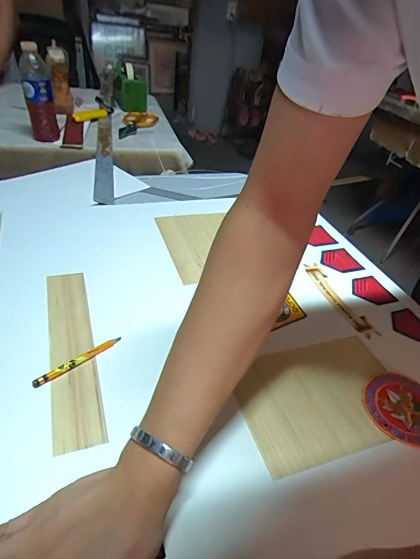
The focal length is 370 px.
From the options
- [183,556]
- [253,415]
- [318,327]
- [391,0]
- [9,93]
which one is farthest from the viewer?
[9,93]

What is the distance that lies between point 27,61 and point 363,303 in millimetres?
863

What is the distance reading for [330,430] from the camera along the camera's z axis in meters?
0.374

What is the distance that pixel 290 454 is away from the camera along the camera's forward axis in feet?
1.140

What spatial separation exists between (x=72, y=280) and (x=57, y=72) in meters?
0.795

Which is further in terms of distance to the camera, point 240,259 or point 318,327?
point 318,327

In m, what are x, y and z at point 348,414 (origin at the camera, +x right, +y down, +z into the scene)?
(0.152, 0.148, 0.397)

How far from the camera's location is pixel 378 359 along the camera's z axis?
46.8 cm

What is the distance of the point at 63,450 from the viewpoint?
0.332 metres

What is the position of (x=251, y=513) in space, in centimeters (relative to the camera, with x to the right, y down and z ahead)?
(3.5, 20.0, 30.7)

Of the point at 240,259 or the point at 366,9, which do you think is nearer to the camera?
the point at 366,9

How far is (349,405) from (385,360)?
9.9 centimetres

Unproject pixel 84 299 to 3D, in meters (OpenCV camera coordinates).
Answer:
(-0.169, 0.027, 0.499)

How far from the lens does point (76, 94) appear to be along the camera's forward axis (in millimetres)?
1182

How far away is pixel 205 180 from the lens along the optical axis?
33.51 inches

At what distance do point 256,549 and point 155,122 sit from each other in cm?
111.0

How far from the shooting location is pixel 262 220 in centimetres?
30.1

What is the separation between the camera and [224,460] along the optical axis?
0.336 m

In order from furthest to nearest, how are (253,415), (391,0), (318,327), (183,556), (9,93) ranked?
(9,93)
(318,327)
(253,415)
(183,556)
(391,0)

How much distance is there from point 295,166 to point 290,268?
0.087 m

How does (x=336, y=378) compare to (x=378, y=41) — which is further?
(x=336, y=378)

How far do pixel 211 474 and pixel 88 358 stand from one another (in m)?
0.186

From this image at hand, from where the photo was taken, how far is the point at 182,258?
0.597m
